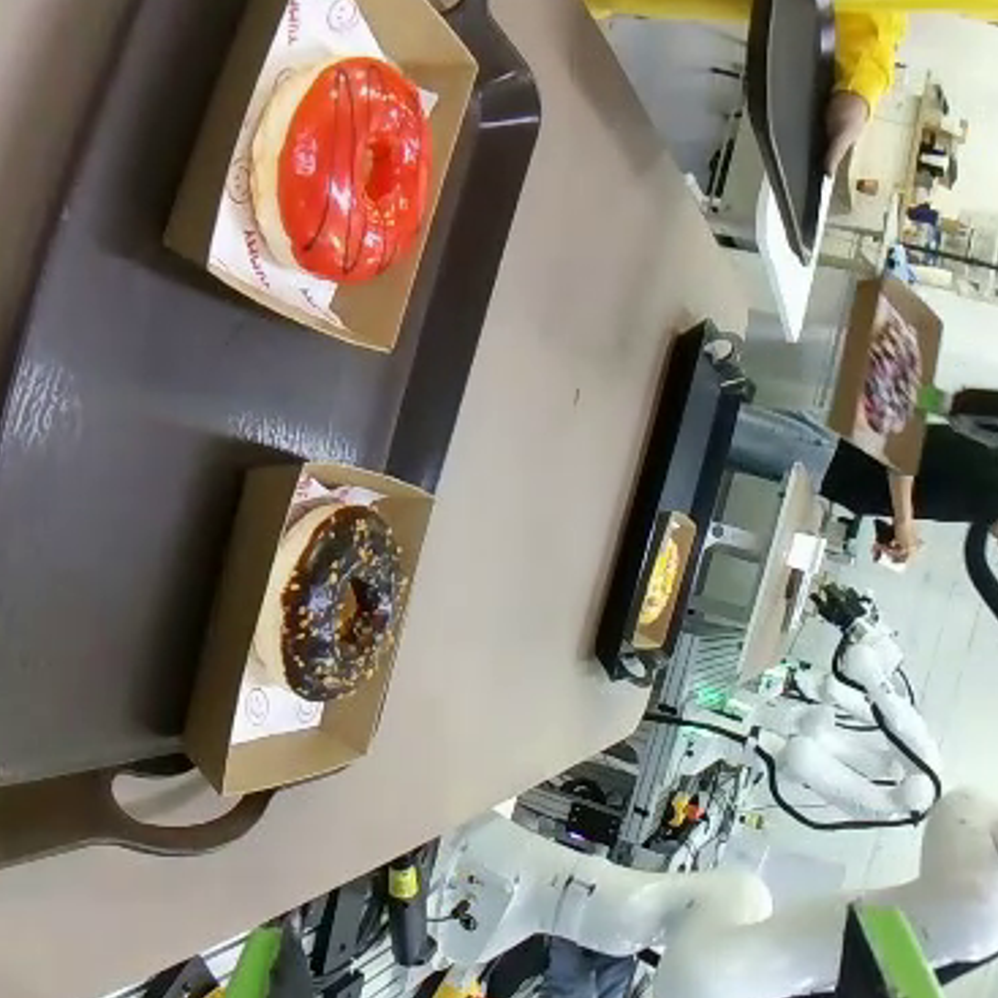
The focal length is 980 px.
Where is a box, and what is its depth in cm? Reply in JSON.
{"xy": [286, 757], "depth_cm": 45.4}
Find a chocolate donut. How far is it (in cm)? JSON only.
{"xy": [341, 594], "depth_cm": 44.2}
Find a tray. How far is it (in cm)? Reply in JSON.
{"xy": [159, 387], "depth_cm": 33.7}
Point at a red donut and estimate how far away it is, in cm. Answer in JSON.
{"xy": [341, 137], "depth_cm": 33.1}
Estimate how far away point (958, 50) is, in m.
4.071
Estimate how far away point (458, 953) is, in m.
1.202
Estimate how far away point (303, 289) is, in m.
0.369
